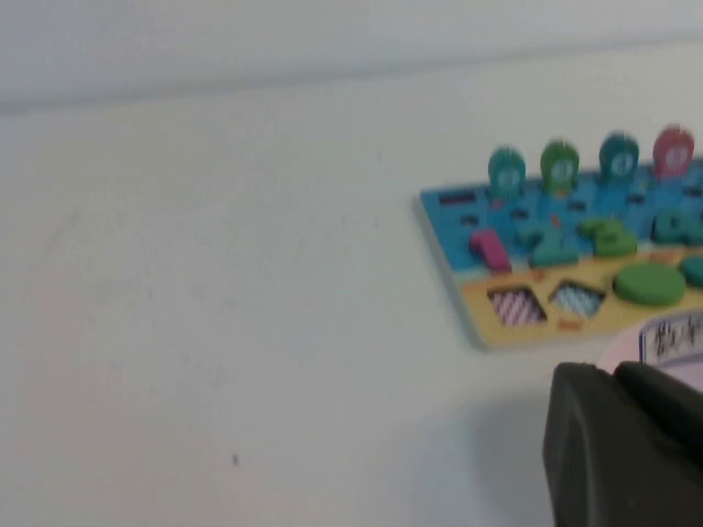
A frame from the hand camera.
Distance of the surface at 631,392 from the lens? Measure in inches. 3.9 inches or so.
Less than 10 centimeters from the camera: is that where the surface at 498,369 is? Nope.
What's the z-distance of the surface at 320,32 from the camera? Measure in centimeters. The surface at 320,32 sits about 60.8 centimeters away.
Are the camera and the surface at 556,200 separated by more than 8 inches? Yep.
